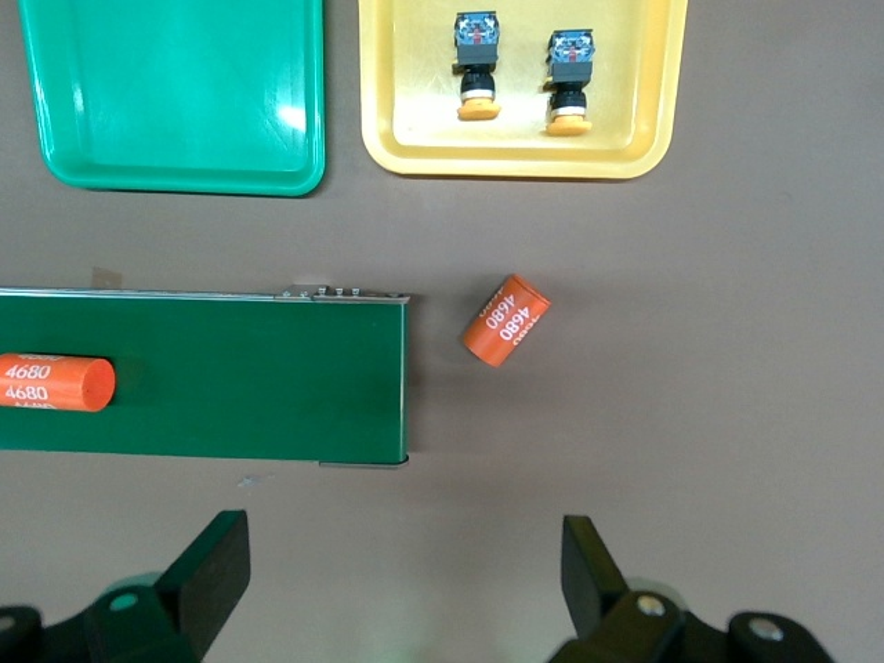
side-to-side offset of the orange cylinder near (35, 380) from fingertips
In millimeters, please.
333 millimeters left, approximately.
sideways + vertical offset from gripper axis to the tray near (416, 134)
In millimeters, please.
The gripper should go 12 millimeters left and 202 millimeters up.
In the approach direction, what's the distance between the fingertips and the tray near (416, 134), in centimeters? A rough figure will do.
Estimated 35 centimeters.
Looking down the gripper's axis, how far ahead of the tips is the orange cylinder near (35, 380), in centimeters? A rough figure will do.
Something like 29 centimeters.
